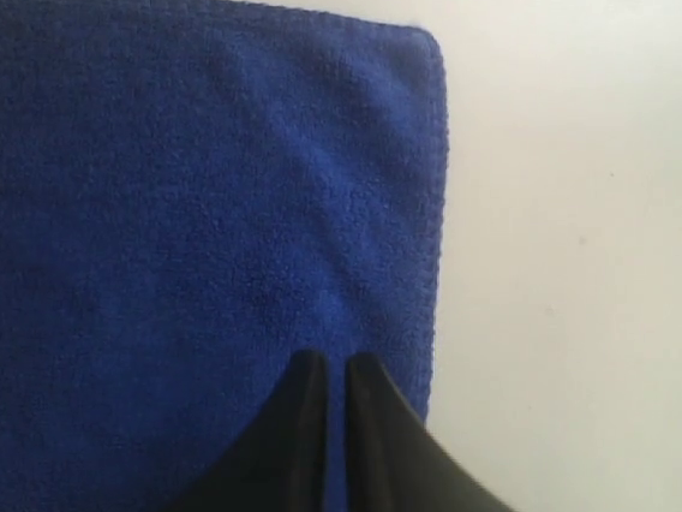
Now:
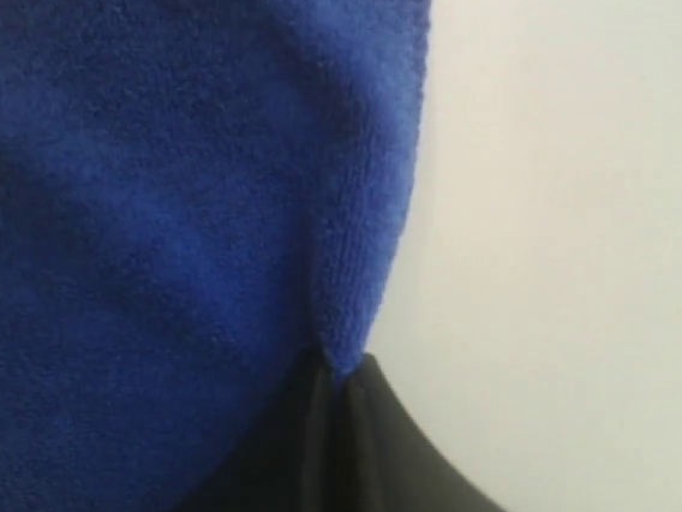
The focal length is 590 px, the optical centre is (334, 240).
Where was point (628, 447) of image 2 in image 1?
out of view
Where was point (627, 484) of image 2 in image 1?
out of view
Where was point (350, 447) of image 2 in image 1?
on the gripper
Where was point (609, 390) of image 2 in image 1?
out of view
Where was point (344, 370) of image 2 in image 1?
on the gripper
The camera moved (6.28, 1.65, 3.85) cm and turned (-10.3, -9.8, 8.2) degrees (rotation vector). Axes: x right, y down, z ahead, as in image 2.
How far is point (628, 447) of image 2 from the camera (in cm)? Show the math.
In image 1: out of view, so can't triangulate
Estimated depth ≈ 13.4 cm
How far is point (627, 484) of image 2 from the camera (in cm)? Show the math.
In image 1: out of view, so can't triangulate
Estimated depth ≈ 13.5 cm
